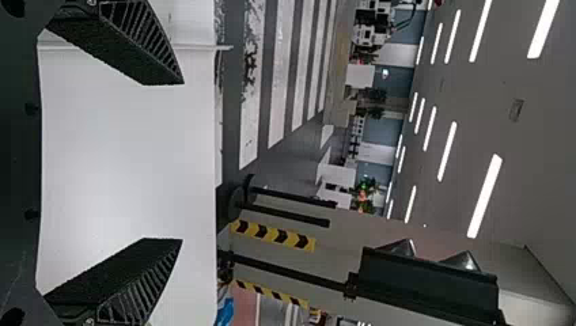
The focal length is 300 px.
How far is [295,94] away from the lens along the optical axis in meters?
4.086

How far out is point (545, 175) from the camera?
8.758 feet

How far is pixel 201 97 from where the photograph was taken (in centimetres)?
59.9

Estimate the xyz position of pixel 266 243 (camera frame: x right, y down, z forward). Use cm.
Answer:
(-19.4, 75.2, 269.0)

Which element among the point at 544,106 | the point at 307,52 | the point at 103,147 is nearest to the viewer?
the point at 103,147

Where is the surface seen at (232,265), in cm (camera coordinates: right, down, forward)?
(-51.9, 97.9, 276.5)

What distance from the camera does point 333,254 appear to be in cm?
251.8

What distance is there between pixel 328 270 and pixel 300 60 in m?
2.764

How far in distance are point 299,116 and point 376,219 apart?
81.85 inches

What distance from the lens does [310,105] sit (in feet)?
16.762

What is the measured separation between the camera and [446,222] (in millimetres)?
5206

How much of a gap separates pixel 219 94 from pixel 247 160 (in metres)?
0.900

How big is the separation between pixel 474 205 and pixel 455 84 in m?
3.306

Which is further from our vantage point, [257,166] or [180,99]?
[257,166]

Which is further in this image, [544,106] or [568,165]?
[544,106]

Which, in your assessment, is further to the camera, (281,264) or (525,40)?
(525,40)

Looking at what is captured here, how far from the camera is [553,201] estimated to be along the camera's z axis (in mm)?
2507

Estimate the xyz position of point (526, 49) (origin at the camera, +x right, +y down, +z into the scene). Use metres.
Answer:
(2.851, -1.344, 3.493)

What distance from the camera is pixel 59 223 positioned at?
0.358 meters

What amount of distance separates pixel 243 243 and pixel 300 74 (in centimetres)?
252.0

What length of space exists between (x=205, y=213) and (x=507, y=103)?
4.334 metres

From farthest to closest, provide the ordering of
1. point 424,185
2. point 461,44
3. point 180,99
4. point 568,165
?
point 424,185 → point 461,44 → point 568,165 → point 180,99

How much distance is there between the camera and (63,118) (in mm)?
339
